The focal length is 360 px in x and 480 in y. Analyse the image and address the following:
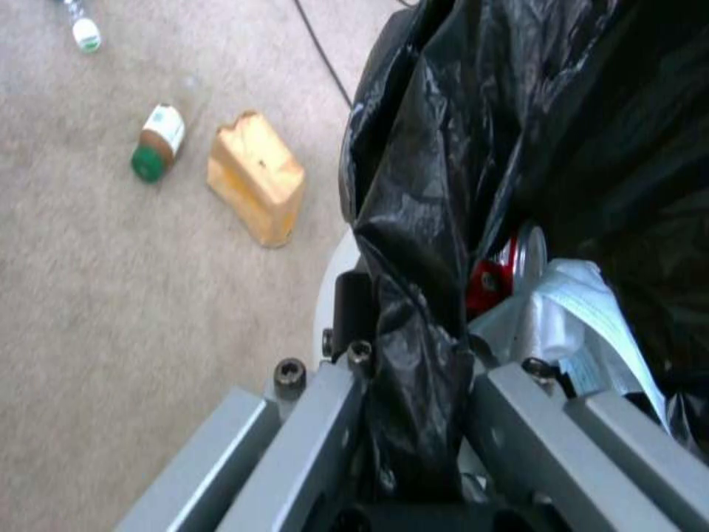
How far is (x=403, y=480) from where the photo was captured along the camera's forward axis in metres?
0.086

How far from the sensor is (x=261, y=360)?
521 mm

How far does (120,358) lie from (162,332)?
52 millimetres

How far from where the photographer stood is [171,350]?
18.56 inches

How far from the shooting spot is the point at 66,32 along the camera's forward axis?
0.567m

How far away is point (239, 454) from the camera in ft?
0.243

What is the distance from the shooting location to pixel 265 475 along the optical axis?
6.6cm

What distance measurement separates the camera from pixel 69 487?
376mm

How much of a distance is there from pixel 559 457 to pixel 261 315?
1.683ft

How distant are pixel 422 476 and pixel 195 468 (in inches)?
1.97

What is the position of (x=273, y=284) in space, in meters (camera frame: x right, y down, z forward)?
(-0.125, 0.025, 0.579)

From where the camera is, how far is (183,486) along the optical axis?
0.065 m

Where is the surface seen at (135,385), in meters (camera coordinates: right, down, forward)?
(-0.262, 0.111, 0.438)

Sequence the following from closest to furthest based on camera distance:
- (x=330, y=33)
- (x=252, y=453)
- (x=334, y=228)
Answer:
(x=252, y=453) → (x=334, y=228) → (x=330, y=33)

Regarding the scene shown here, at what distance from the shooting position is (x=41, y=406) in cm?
38.8

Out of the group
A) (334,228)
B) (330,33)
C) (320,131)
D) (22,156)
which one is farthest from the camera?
(330,33)

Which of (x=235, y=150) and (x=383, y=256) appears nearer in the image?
(x=383, y=256)

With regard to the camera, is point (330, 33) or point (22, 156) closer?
point (22, 156)

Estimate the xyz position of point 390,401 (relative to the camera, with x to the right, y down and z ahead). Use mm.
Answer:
(10, 26, 90)

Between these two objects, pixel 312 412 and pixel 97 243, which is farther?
pixel 97 243

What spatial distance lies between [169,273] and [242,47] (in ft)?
1.416

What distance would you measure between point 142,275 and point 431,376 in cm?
50.2

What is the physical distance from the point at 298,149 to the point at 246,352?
342 millimetres
